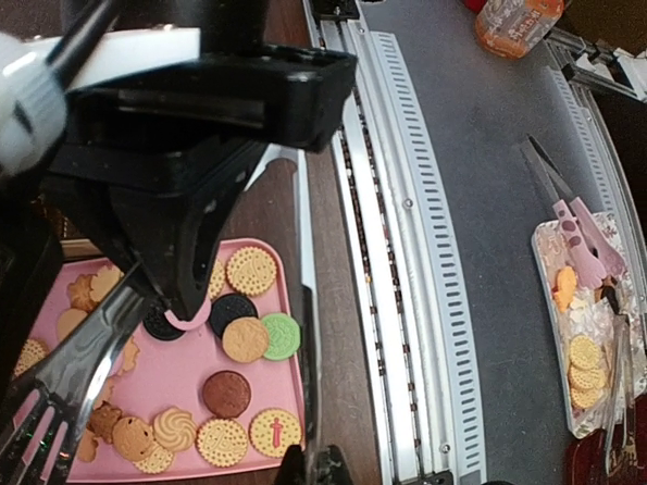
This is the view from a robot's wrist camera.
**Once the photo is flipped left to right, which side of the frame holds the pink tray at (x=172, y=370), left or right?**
right

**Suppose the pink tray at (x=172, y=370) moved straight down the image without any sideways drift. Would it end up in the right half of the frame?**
no

